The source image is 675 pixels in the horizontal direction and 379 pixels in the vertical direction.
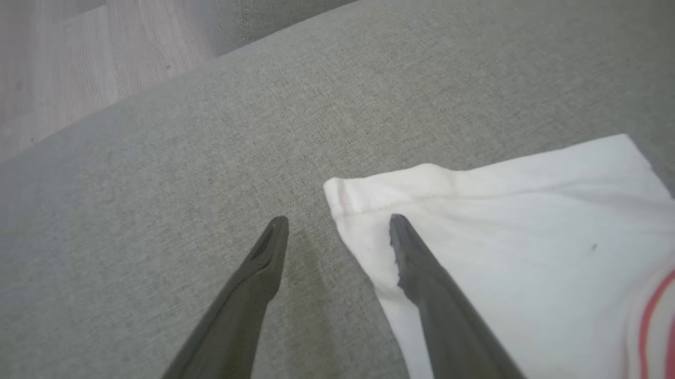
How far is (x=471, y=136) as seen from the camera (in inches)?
4.70

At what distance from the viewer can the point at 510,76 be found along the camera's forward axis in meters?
0.13

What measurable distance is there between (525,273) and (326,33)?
162mm

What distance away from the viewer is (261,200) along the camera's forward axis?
0.12 m

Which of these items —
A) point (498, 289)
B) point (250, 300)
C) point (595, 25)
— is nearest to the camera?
point (250, 300)

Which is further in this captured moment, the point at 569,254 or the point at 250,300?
the point at 569,254

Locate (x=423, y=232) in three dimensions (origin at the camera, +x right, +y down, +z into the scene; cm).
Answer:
(3.5, 1.3, 10.5)

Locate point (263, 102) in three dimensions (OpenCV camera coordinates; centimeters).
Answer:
(-3.9, -5.2, 13.6)

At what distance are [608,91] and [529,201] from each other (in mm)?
82

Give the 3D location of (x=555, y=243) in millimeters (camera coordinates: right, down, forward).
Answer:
(87, 17, 100)

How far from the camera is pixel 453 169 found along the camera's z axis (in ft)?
0.37

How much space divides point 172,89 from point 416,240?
16.0cm

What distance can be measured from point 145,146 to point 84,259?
6.1 cm

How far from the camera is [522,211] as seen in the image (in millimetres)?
105

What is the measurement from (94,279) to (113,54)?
81.7cm

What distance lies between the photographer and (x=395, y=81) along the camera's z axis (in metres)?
0.13

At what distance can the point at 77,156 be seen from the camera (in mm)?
136

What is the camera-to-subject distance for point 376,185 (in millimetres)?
113

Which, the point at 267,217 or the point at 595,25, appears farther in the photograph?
the point at 595,25

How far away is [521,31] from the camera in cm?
14.2

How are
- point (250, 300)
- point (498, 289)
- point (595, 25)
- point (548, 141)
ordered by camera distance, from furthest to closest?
point (595, 25)
point (548, 141)
point (498, 289)
point (250, 300)

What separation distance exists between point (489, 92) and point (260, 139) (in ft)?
0.38
